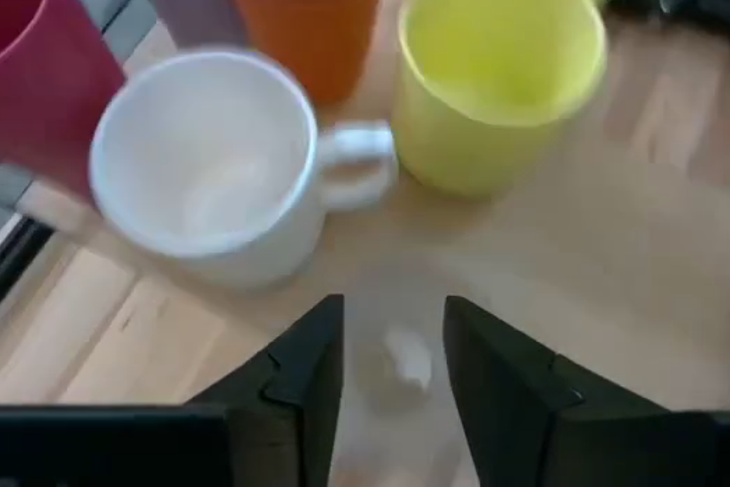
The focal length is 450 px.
What's the fingertip-to-target distance if the target is the orange tumbler? Tell me briefly.
The orange tumbler sits 148mm from the gripper's fingertips.
With depth held fixed, what translation aligns the gripper with the yellow ceramic mug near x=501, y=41? Use a full sentence.
Lining the jaws up with the yellow ceramic mug requires a translation of 59mm right and 72mm up.
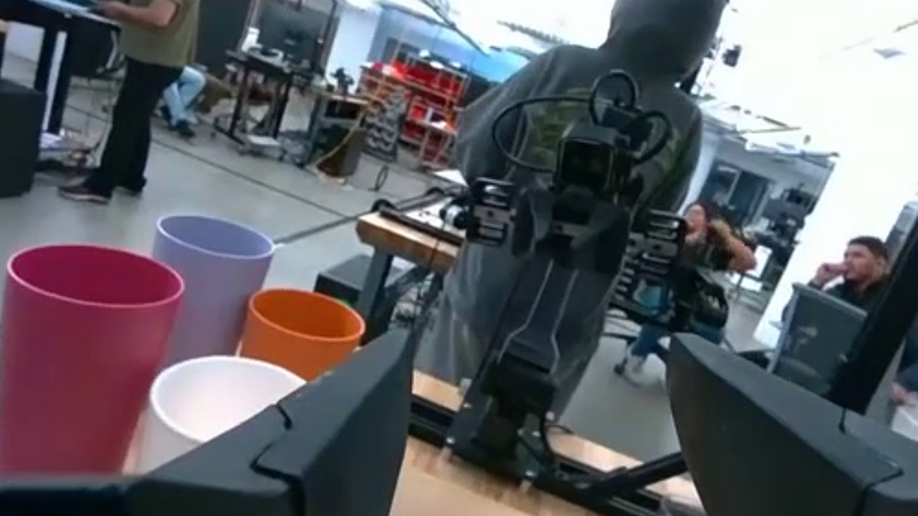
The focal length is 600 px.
What's the fingertip-to-target distance if the target is the orange tumbler near x=314, y=317? Tell me briefly.
The orange tumbler near x=314, y=317 sits 360mm from the gripper's fingertips.
